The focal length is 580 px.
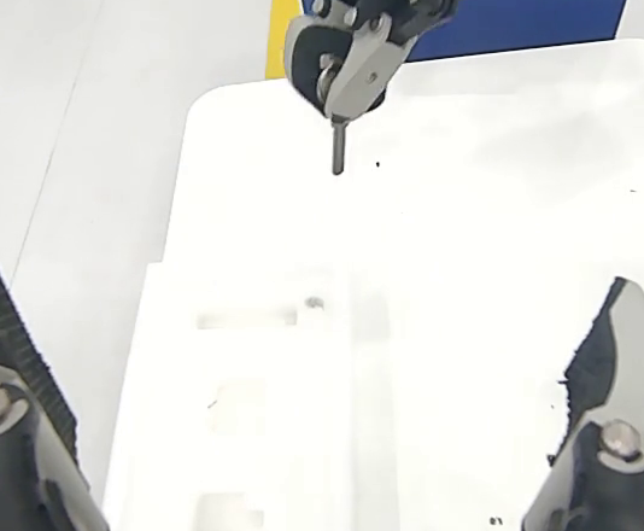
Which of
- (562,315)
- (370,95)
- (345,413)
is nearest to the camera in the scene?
(370,95)

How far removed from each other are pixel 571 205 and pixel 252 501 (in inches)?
16.37

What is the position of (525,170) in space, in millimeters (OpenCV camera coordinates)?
(218, -102, 620)

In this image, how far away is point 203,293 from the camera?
22.08 inches

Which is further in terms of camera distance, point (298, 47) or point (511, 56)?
point (511, 56)

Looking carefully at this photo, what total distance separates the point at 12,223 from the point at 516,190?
1.403 meters

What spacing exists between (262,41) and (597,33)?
1.234 m

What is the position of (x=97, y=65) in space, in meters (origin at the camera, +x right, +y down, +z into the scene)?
(-0.728, -0.646, 1.827)

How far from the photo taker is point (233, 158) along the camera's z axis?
0.692m

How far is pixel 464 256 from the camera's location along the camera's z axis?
1.889 ft

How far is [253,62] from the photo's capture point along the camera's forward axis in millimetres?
1727

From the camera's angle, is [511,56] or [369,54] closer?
[369,54]

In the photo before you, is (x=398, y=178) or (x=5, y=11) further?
(x=5, y=11)

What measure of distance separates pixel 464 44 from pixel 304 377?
513 mm

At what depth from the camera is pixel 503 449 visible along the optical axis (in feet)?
1.560

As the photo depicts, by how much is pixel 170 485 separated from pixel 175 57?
5.243 feet

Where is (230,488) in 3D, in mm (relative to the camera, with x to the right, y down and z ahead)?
(-73, 178, 463)

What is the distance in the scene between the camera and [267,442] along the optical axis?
47.8cm

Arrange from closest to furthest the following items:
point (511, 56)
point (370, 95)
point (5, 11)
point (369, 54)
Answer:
point (369, 54)
point (370, 95)
point (511, 56)
point (5, 11)

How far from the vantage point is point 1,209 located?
157.3 centimetres

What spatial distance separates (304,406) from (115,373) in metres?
0.916

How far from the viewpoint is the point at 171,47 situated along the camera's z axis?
181.6 cm

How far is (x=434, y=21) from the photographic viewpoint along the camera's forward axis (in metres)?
0.249
